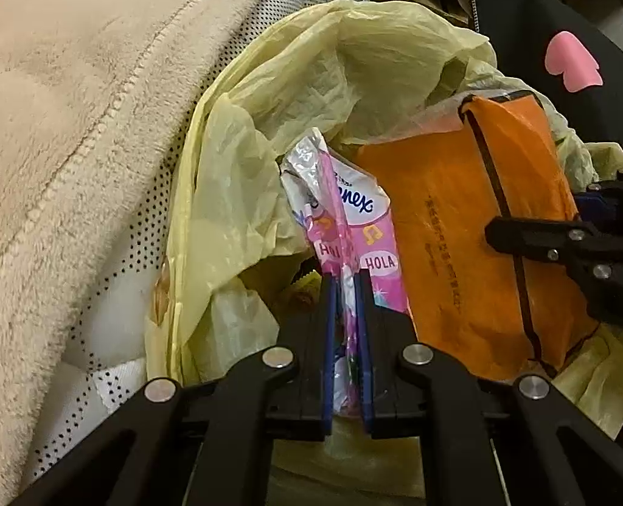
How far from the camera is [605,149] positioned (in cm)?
16.2

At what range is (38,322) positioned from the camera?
7.5 centimetres

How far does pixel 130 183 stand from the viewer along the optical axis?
98 millimetres

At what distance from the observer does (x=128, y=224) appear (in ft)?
0.326

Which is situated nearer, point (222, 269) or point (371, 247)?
point (222, 269)

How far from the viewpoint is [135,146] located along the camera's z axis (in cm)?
10.1

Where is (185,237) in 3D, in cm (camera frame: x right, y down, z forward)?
(-3.6, -0.4, 10.3)

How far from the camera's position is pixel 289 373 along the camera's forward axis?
0.079m

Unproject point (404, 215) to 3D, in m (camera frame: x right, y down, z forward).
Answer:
(0.046, -0.018, 0.180)

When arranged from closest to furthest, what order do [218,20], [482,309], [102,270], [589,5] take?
[102,270], [218,20], [482,309], [589,5]

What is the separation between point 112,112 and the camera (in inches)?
3.95

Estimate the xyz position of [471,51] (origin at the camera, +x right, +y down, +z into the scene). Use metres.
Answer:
(0.089, -0.111, 0.172)

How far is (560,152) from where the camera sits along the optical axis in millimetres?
172

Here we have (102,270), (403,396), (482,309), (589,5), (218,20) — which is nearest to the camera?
(403,396)

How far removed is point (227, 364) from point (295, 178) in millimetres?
70

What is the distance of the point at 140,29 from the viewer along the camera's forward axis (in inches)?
4.53

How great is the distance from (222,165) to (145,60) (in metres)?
0.052

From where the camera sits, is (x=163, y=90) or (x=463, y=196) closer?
(x=163, y=90)

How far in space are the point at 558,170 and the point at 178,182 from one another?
0.158 metres

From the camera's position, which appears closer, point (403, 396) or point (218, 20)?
point (403, 396)

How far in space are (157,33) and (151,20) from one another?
1.1cm

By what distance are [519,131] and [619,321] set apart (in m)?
0.099

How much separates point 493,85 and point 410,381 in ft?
0.595
